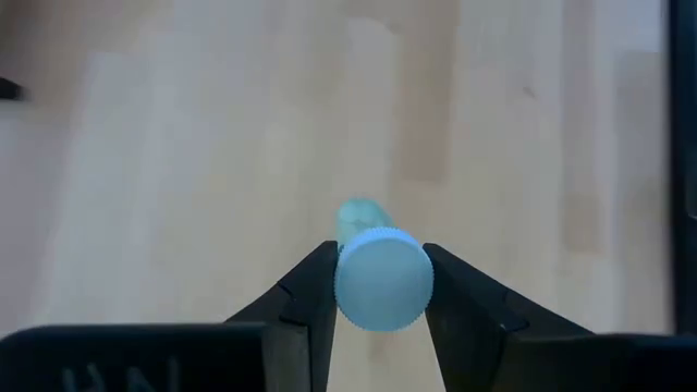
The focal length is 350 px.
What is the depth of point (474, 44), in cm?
29.0
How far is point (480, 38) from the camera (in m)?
0.29
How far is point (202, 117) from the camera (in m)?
0.27
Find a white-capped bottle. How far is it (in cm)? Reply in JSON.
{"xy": [380, 279], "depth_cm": 8.9}
